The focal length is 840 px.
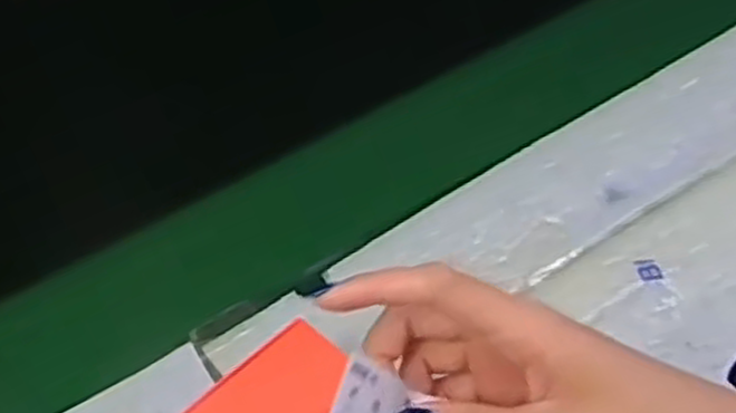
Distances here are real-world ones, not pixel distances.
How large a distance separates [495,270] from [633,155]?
5.60 inches

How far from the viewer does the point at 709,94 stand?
661mm

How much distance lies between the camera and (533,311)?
1.026ft

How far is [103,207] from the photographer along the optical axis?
0.90 metres

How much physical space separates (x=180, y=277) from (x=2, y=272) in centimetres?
19.3

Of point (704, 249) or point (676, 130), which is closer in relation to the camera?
point (704, 249)

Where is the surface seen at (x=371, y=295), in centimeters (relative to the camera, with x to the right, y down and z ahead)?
(0.1, 3.2, 30.4)

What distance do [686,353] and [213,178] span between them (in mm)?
555

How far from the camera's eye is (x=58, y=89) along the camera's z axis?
0.86 m

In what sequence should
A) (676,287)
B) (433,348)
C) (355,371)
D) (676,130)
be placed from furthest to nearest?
(676,130)
(676,287)
(433,348)
(355,371)

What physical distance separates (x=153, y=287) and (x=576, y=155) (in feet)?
1.63

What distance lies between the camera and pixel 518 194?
580 millimetres

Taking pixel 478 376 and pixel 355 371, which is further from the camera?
pixel 478 376

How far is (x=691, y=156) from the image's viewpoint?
614 millimetres

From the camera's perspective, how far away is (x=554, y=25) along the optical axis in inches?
44.11

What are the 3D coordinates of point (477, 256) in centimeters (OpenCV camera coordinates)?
(6.7, 3.2, 55.0)

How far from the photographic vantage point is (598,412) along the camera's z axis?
0.31 metres

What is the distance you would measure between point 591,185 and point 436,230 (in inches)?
4.48

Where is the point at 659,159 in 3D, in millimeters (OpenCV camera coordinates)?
(192, -30, 614)

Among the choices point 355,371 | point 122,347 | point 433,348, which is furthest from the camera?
point 122,347

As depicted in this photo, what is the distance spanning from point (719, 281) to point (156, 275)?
1.890ft

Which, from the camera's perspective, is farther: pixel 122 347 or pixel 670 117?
pixel 122 347

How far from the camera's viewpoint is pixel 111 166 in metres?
0.90
